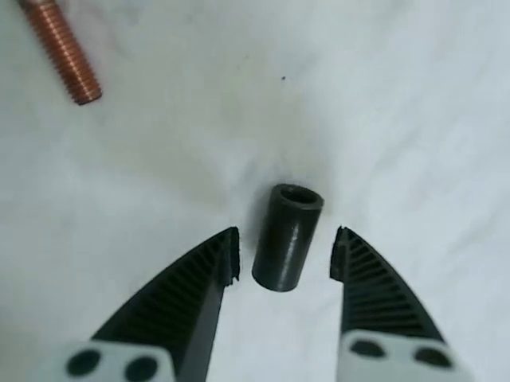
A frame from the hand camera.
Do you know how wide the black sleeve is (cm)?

Close to 1.9 centimetres.

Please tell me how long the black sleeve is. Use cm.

Roughly 4.1 centimetres.

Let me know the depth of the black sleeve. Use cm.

12.9 centimetres, roughly.

